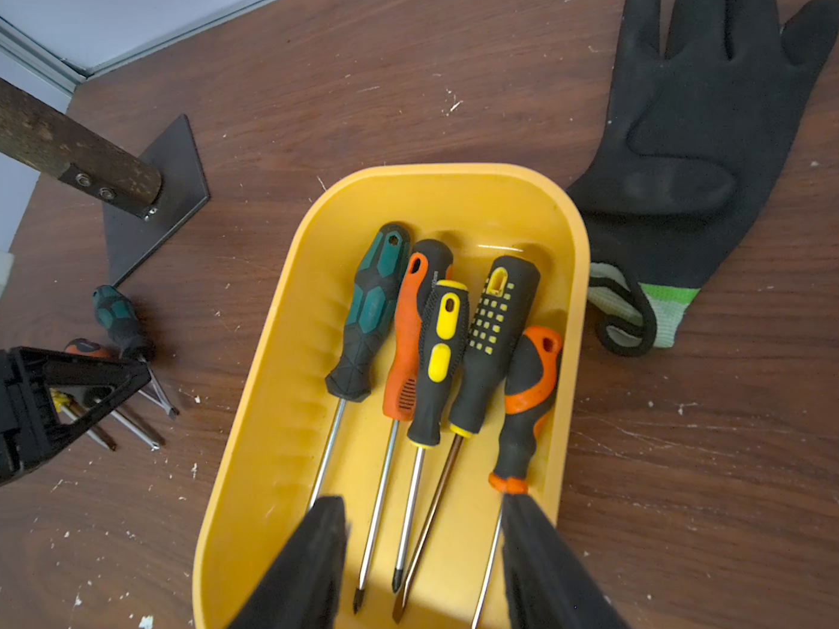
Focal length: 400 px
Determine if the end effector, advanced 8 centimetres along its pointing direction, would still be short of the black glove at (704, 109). Yep
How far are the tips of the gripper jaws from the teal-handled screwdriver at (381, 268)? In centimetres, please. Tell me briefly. Approximately 17.3 centimetres.
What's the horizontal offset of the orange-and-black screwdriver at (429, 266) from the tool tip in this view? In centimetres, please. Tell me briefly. 0.8 centimetres to the right or so.
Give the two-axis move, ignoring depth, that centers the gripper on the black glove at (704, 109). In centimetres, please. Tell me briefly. Approximately 15.4 centimetres to the right and 7.3 centimetres up.
